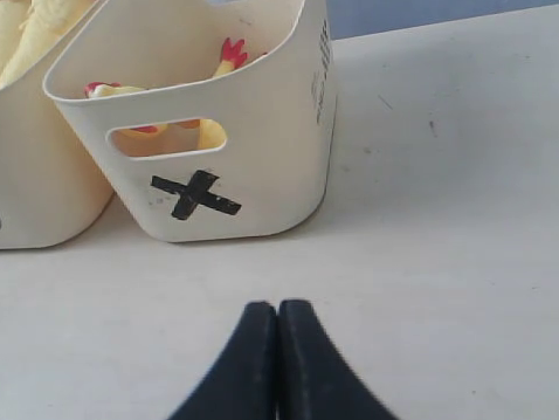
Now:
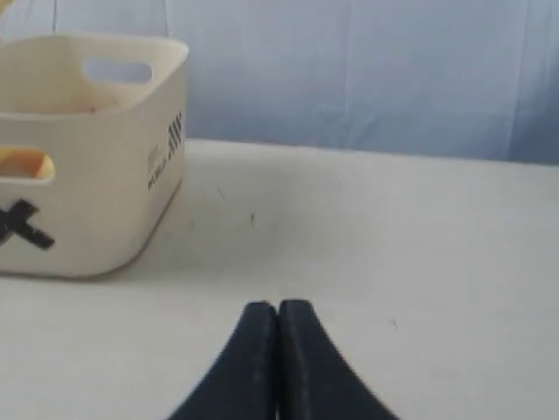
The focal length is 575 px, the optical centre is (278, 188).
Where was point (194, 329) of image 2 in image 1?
[411, 274]
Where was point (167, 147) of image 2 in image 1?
[322, 67]
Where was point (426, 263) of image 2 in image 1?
out of view
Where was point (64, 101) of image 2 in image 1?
[196, 37]
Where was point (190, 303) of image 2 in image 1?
[395, 244]
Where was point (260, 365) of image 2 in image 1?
on the gripper
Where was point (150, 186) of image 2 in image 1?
[318, 120]
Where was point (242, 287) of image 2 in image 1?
[448, 214]
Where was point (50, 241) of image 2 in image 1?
[237, 206]
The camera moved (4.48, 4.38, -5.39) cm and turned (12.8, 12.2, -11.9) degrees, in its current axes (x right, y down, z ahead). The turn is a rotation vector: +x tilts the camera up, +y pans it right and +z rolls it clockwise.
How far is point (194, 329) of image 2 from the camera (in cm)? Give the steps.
Same point in image 1: (411, 274)
Lens distortion: small
With the camera's turn undone = (411, 274) rotated by (-12.8, -12.2, 11.9) degrees = (256, 423)
Parallax in y = 423 - 329 = 94 px
Pixels from centre = 423 - 188 = 235 px
Depth = (focal length × move down - pixels from centre × move ahead) / parallax = (575 × 4.38 - 235 × (-5.39)) / 94 = (2518.5 - (-1266.65)) / 94 = 3785.15 / 94 = 40.3 cm
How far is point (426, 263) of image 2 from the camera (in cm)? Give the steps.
Same point in image 1: out of view, so can't triangulate
Depth by eye ≈ 48.5 cm
